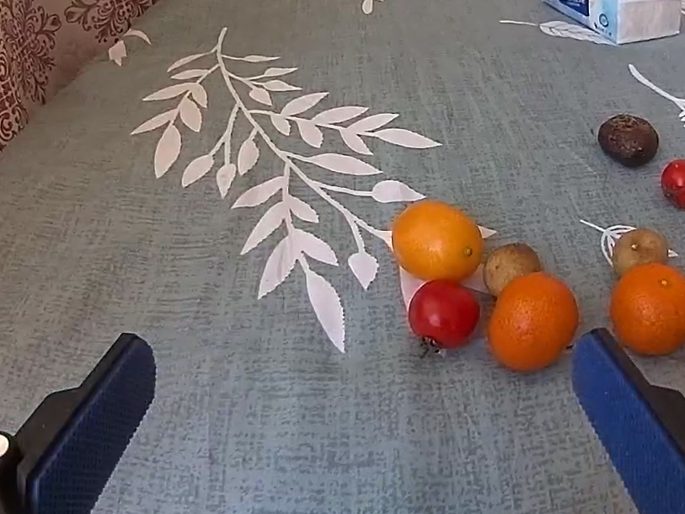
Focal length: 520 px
From which side of the photo should a sideways-moving cover start so that the dark wrinkled fruit located at 627,139 stays visible longer than the red tomato located at 444,310, right or left?
Answer:
left
Before grasping, the arm should get the dark wrinkled fruit located at 627,139 into the image centre. Should the camera yaw left or right?
Answer:
right
Suppose the photo is turned upside down. Does the large orange located at 655,307 end up nearer the bottom than the dark wrinkled fruit located at 627,139?
Answer:
no
Which side of the large orange located at 655,307 needs a block so the red tomato located at 444,310 can't slide sideways into it, left or right, from the camera's view?
Answer:
left
Would the camera flash's light be weaker by the time it reached the dark wrinkled fruit located at 627,139 than at the large orange located at 655,307?
Answer:
yes
Relative to the large orange located at 655,307, does the dark wrinkled fruit located at 627,139 belong to the foreground or the background of the shot?
Answer:
the background
